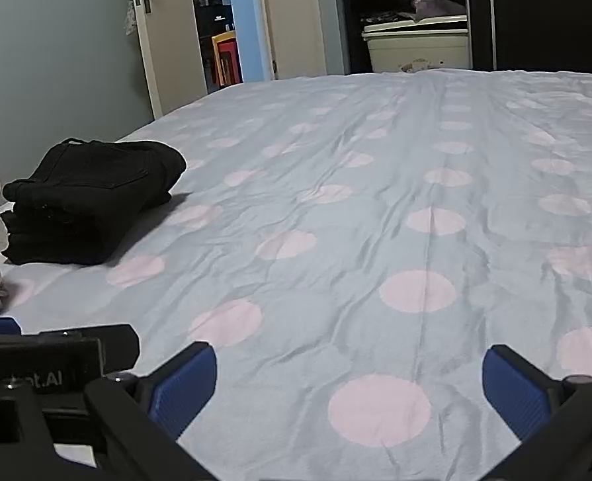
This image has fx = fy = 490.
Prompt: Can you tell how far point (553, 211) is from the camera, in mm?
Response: It's about 570 millimeters away.

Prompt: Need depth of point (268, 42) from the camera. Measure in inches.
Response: 150.7 inches, roughly.

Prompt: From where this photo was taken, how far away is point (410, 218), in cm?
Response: It's about 60.4 centimeters away.

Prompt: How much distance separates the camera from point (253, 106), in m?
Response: About 1.377 meters.

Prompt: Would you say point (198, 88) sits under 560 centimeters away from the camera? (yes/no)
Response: yes

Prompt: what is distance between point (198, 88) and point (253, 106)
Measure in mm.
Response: Looks like 1576 millimeters.

